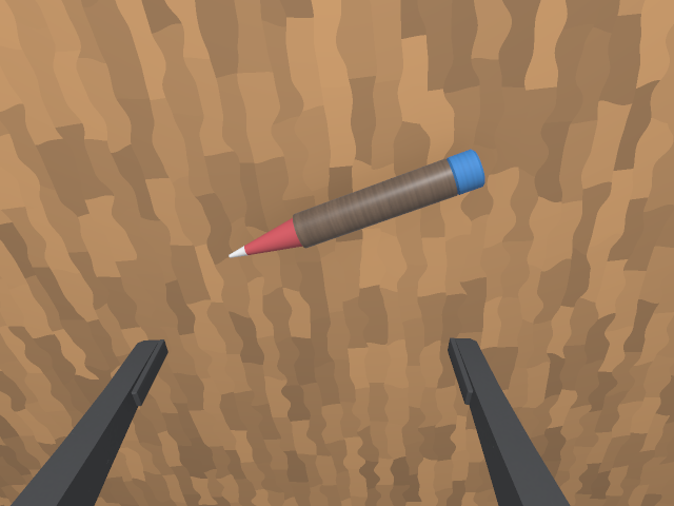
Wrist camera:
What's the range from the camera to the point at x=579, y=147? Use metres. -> 0.168 m
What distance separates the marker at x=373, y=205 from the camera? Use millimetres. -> 165 mm
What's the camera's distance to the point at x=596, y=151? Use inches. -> 6.7 in
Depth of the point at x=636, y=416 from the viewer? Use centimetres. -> 24.8 cm
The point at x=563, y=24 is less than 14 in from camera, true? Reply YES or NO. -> YES
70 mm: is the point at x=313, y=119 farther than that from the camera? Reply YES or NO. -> YES
